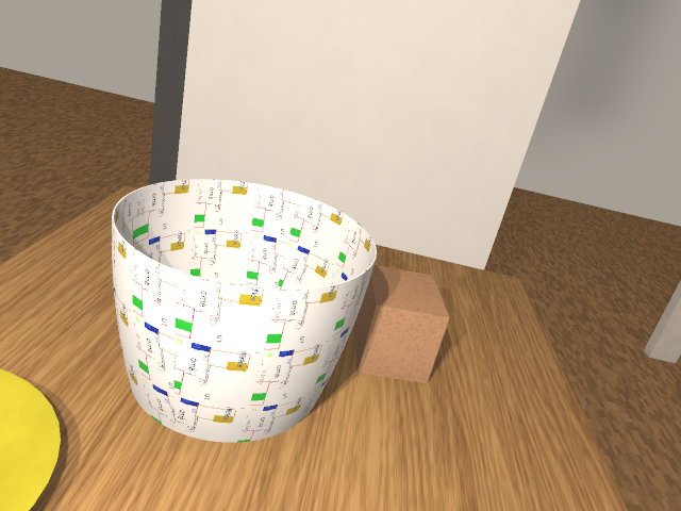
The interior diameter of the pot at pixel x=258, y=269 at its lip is 18.9 centimeters.
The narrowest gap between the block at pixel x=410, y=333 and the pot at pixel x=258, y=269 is 2.7 centimeters.
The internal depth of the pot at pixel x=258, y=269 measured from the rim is 13.6 centimeters.
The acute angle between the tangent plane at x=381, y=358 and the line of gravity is 0 degrees.
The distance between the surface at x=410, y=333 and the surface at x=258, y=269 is 15.4 centimeters.
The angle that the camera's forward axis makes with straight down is 66 degrees.
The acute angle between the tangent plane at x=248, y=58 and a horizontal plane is 90 degrees.
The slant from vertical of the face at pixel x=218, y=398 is 9 degrees.
